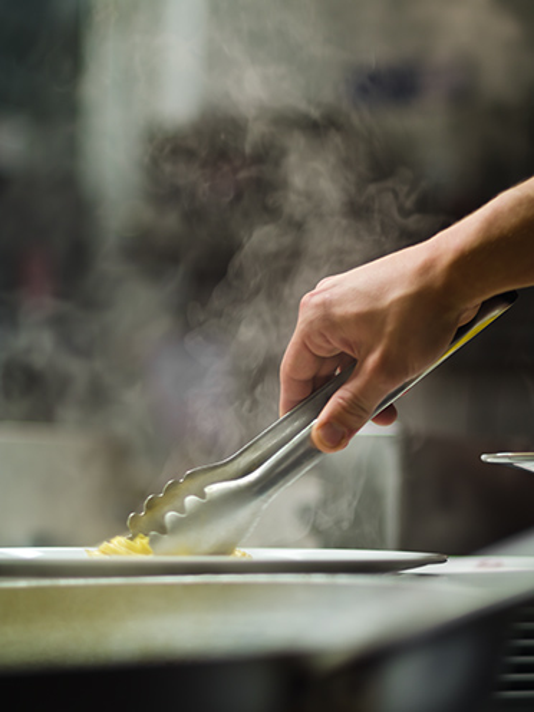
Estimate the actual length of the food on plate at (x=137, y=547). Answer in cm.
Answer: 8.6
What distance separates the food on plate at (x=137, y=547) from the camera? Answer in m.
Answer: 0.608
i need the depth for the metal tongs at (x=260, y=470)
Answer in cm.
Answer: 60.4
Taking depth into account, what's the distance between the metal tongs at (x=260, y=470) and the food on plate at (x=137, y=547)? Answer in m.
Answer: 0.078
